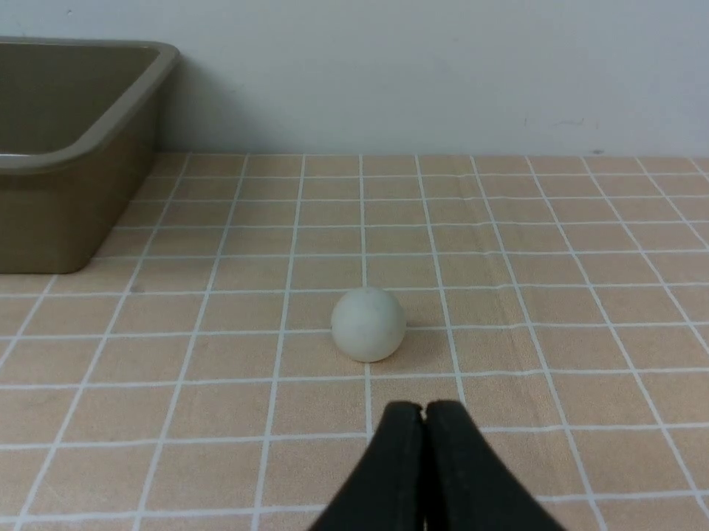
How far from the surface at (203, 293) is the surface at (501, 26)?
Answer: Just about 30.5 cm.
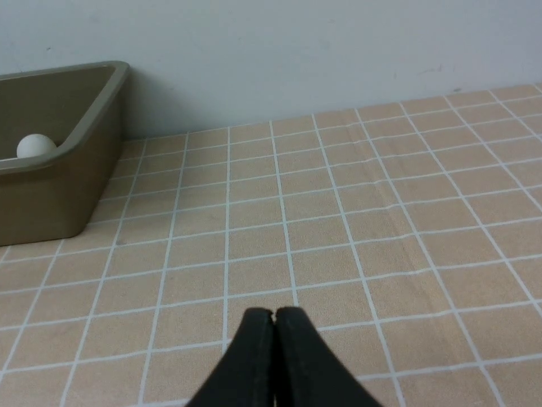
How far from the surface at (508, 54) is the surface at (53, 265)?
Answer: Just about 49.3 cm.
